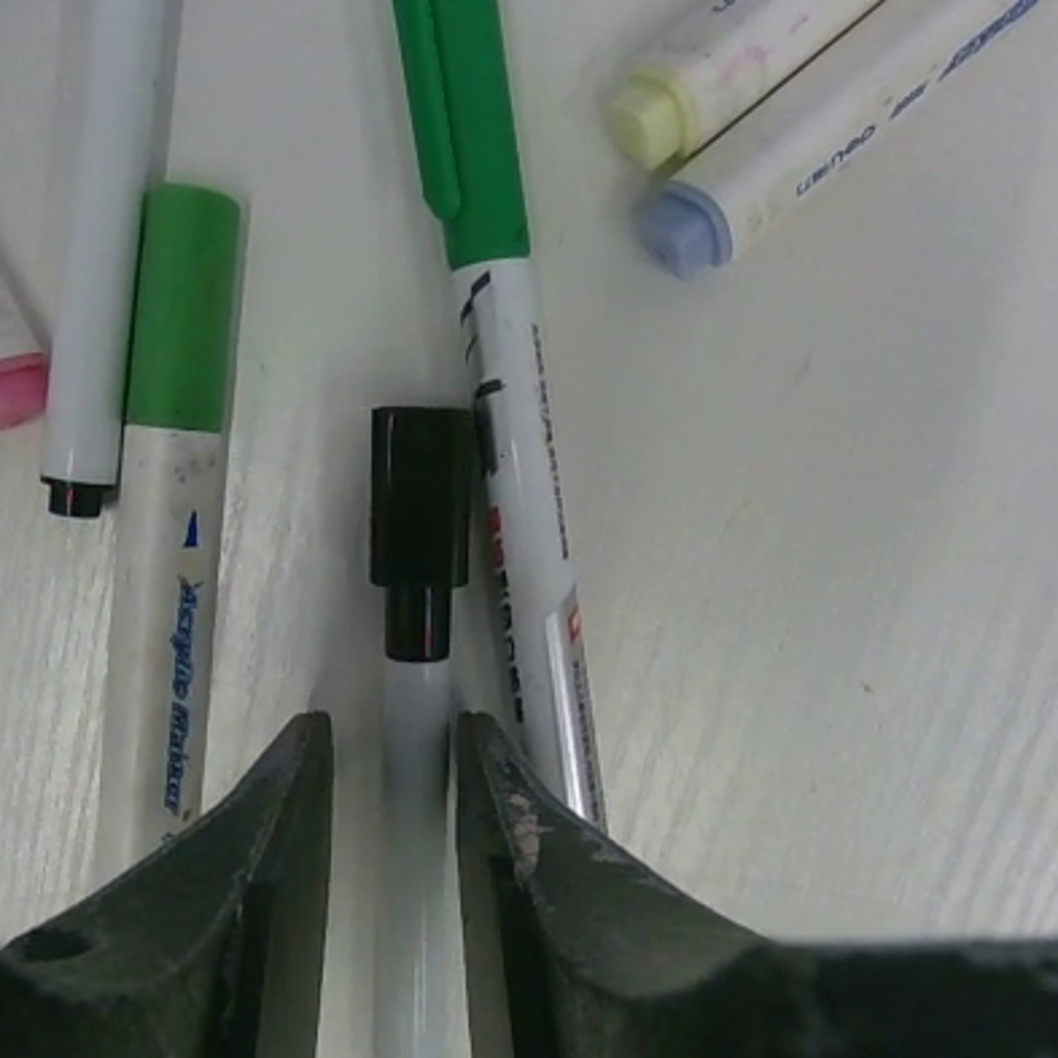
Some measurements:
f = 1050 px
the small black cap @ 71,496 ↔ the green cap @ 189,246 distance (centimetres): 3.5
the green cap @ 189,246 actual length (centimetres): 3.0
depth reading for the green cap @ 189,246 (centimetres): 13.1
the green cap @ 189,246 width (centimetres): 1.3
